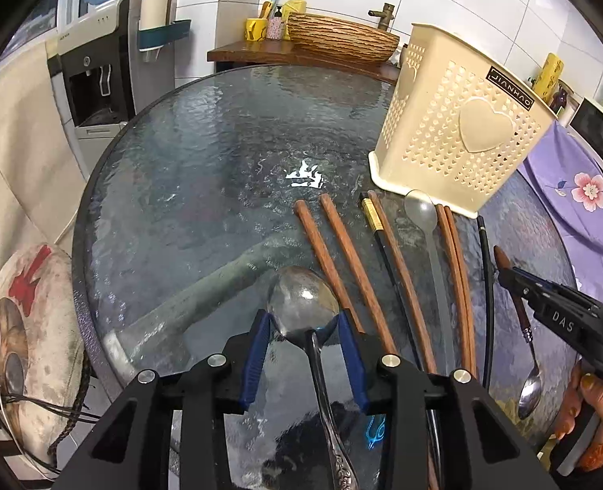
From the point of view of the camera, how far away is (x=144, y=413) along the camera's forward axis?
0.045 metres

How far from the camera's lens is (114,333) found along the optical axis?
0.353ft

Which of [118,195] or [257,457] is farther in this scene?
[118,195]

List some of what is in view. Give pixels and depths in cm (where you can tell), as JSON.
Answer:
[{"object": "woven basket", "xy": [338, 35]}, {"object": "water dispenser", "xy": [100, 74]}, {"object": "cream perforated utensil holder", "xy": [456, 122], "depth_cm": 14.3}, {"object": "steel spoon", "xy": [302, 299], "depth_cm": 11.7}, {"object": "clear plastic spoon", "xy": [423, 212]}, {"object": "round glass table", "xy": [211, 153]}]

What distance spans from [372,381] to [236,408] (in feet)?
0.149

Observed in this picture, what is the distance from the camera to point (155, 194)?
0.567ft

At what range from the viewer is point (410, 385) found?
6.1cm

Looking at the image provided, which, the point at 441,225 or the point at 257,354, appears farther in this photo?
the point at 441,225

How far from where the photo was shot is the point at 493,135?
139 mm

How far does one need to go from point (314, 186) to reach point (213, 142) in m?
0.117

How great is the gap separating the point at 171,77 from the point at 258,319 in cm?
94.7

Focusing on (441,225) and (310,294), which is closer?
(310,294)

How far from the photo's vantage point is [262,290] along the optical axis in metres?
0.143

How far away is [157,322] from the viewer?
0.119 metres

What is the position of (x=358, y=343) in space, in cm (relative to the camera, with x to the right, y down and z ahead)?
(2.2, 3.8, 8.6)

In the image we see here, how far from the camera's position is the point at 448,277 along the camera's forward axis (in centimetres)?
16.8

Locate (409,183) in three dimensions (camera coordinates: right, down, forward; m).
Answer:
(0.101, -0.058, 0.207)

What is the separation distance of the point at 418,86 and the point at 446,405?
18.7 centimetres
